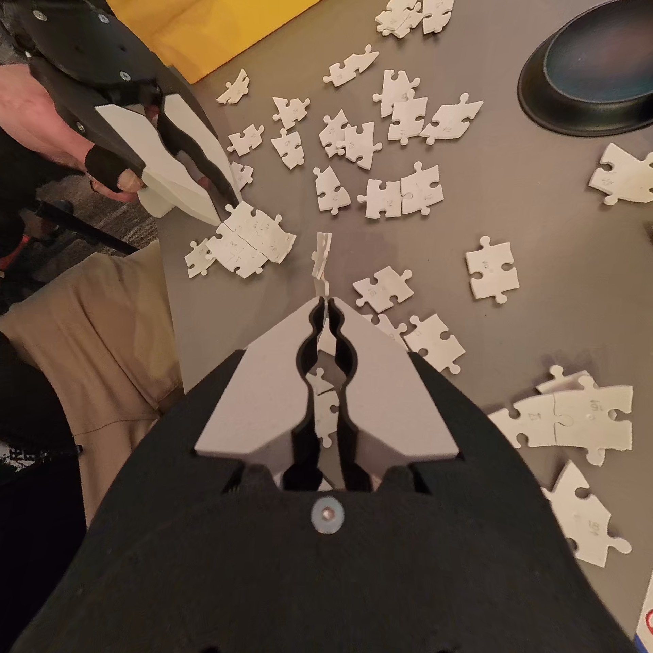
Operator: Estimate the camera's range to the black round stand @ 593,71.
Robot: 15.9 cm
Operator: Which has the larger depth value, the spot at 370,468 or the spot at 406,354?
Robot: the spot at 406,354
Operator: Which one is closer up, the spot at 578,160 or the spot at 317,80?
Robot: the spot at 578,160
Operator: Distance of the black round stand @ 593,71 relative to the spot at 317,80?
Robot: 20.0 cm
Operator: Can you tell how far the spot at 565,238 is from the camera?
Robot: 15.7 cm
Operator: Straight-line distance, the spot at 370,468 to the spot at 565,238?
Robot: 17.5 cm
